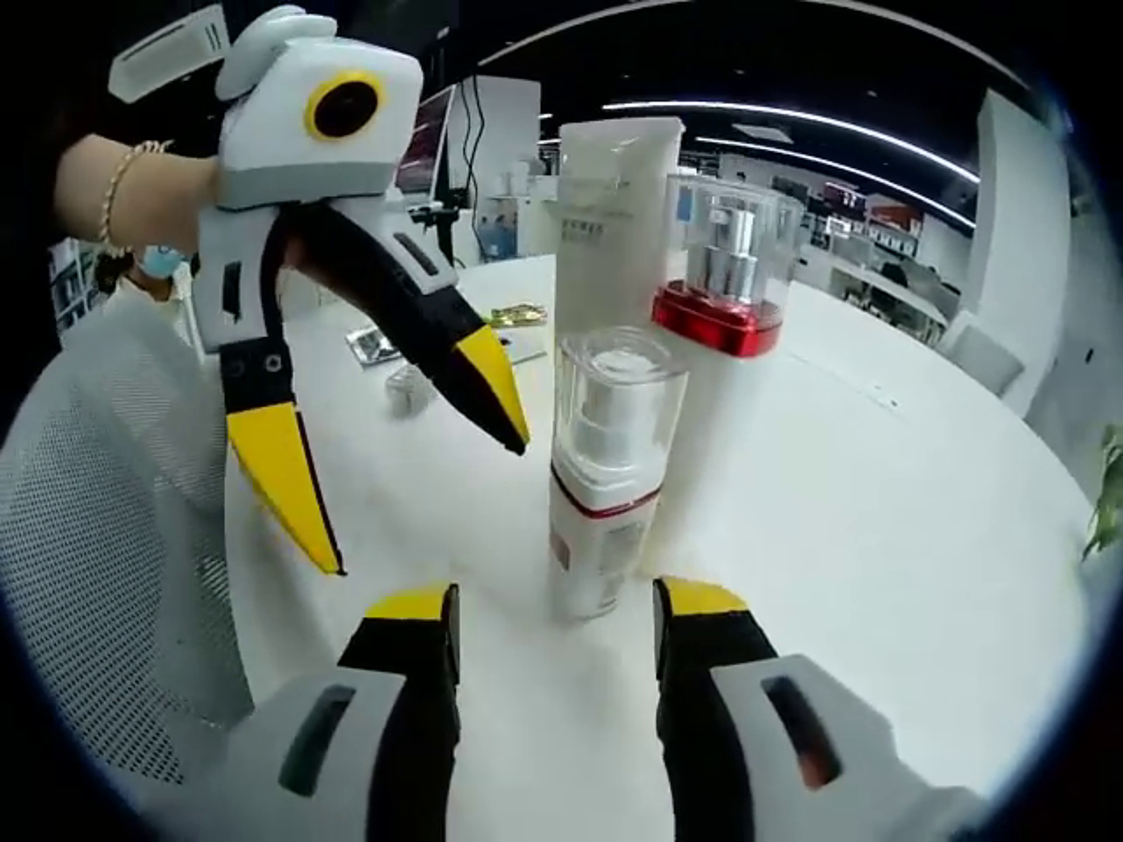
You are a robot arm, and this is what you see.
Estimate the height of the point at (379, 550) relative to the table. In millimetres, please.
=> 0 mm.
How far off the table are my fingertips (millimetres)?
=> 42 mm.
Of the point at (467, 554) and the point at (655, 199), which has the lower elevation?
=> The point at (467, 554).
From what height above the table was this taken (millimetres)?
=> 162 mm.
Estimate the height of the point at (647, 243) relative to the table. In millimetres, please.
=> 144 mm.
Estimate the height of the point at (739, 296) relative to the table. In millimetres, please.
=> 137 mm.
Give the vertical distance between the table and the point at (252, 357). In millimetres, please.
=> 128 mm.
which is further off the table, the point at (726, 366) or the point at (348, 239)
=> The point at (348, 239).
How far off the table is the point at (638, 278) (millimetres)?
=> 130 mm.
